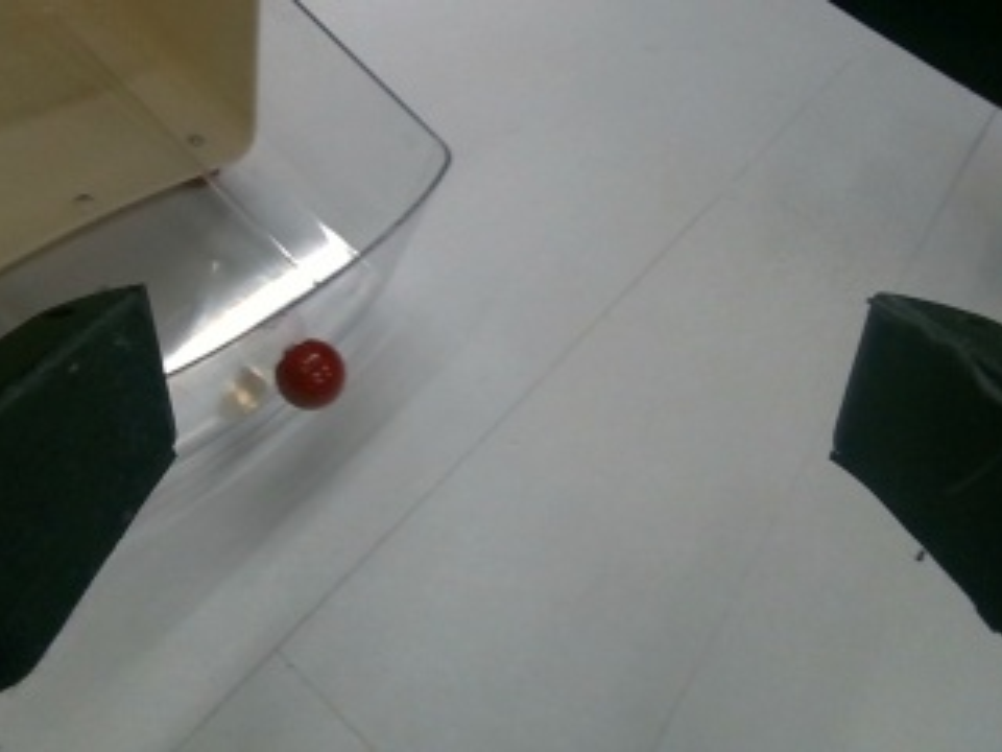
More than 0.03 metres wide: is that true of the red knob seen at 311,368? no
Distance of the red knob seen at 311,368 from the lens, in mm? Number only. 163
